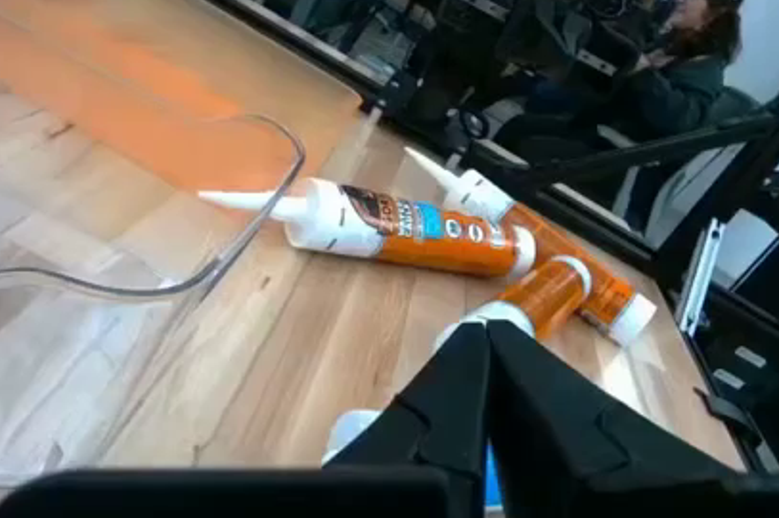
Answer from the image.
The orange-and-white sealant tube near column 345, row 220 sits 32.5 cm from the gripper's fingertips.
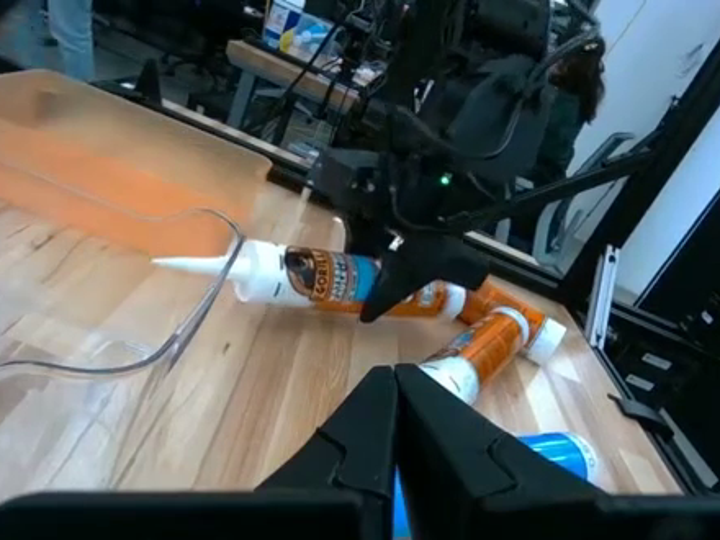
The orange-and-white sealant tube near column 467, row 362 sits 32.5 cm from the gripper's fingertips.
